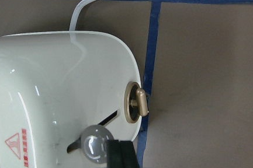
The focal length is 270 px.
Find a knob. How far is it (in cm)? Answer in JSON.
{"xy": [97, 144], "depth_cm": 16.4}
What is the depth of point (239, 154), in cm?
26.1
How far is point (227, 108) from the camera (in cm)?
26.1
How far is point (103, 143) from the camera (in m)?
0.162
